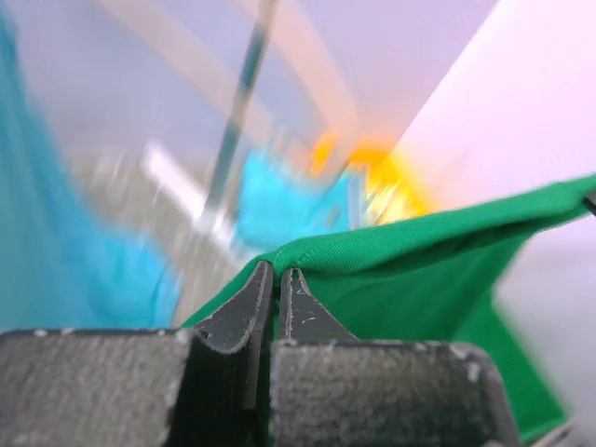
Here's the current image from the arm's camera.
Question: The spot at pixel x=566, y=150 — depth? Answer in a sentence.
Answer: The spot at pixel x=566, y=150 sits about 66.2 centimeters away.

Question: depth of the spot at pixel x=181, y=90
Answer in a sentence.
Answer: It's 66.3 centimeters away.

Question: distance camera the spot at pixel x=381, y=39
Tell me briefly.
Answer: Somewhere near 71.9 centimeters.

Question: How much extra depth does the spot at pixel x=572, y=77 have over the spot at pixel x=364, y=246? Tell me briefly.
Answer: 48.7 centimeters, approximately.

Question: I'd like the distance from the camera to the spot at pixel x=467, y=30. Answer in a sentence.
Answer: It's 77.3 centimeters away.

